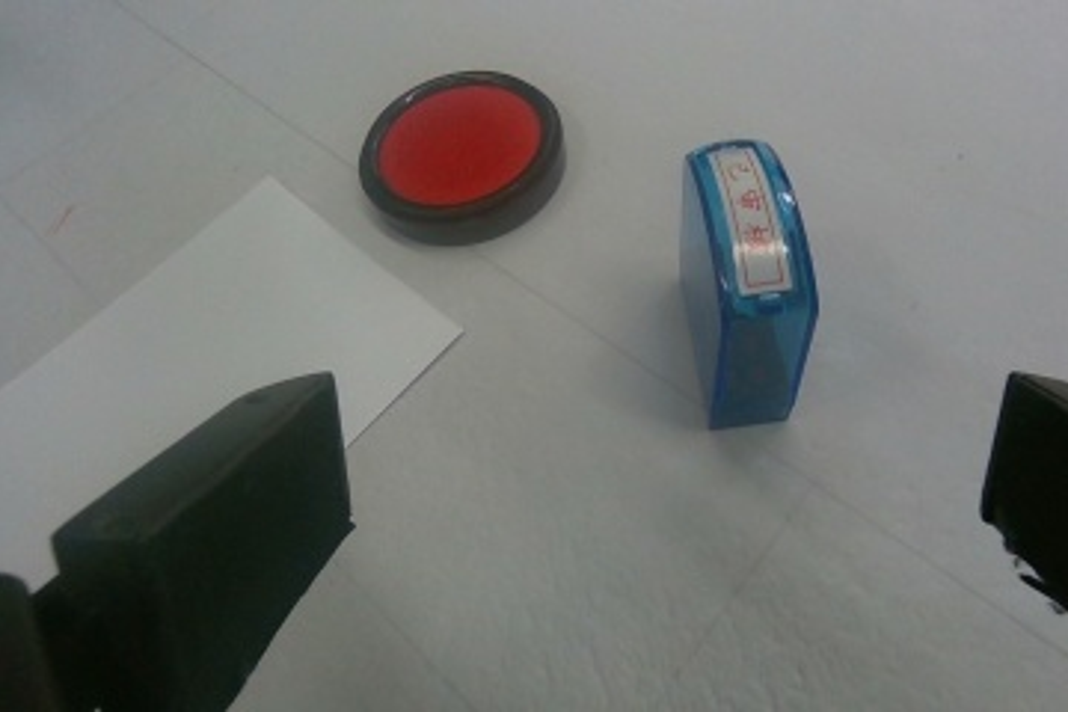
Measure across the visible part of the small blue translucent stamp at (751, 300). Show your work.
Physical span ≈ 6.8 cm
Edges: (729, 144), (768, 420)
Span in the image = √((768 - 729)² + (420 - 144)²) = 279 px
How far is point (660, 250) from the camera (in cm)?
20.0
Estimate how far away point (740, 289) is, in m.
0.126
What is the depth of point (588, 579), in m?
0.156
